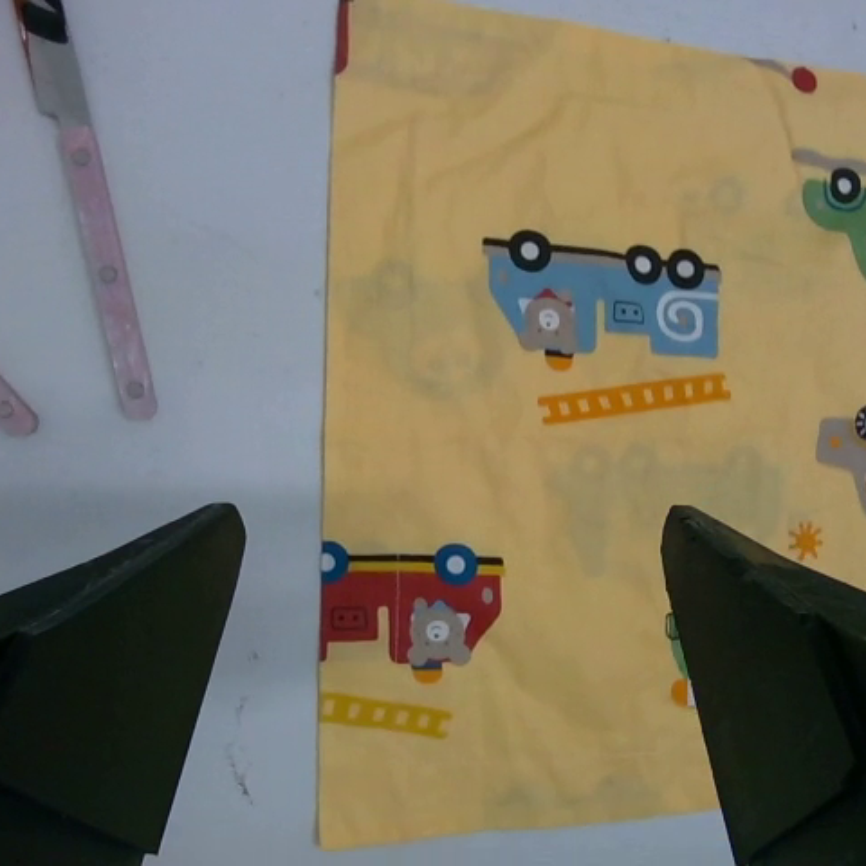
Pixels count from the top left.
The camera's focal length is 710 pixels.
how far is the hand from the pink-handled knife at (60,91) at the finger tips
1. 41.3 centimetres
2. 24.9 centimetres
2.
The yellow placemat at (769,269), relative to the gripper: left side or right side?
1. left
2. right
2.
Need depth of the yellow placemat from the camera.
1. 33.6 centimetres
2. 139.7 centimetres
3. 284.9 centimetres
4. 68.5 centimetres
1.
